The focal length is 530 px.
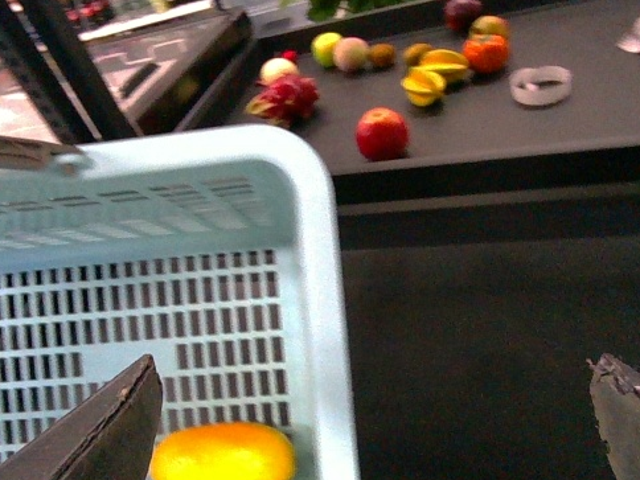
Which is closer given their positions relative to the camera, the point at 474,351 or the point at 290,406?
the point at 290,406

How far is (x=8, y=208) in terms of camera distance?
29.8 centimetres

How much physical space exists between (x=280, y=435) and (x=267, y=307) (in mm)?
103

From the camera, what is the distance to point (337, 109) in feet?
3.720

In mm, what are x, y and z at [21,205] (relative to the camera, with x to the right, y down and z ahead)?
(-167, -19, 293)

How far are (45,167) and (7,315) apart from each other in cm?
28.0

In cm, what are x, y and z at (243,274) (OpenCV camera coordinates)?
(-6.4, 2.9, 44.3)

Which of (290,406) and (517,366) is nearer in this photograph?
(290,406)

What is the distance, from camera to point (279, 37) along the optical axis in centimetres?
144.5

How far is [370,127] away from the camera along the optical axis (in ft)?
2.979

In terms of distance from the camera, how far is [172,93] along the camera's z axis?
1.166 m

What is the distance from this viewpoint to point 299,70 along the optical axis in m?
1.349

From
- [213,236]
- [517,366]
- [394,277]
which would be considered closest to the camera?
[213,236]

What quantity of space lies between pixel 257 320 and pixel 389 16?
3.708 feet

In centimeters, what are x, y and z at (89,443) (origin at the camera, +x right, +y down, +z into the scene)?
(-3.3, 2.9, 7.3)

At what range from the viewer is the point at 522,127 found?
2.932 feet

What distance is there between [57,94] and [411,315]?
60.1 centimetres

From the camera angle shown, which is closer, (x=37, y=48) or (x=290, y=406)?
(x=290, y=406)

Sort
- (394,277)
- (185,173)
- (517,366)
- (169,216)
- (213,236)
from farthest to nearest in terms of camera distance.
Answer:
(394,277), (517,366), (213,236), (169,216), (185,173)

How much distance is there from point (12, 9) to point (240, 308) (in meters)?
0.562

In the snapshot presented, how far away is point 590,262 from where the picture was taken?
0.643 m

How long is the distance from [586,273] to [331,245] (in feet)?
1.641

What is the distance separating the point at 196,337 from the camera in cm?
44.1
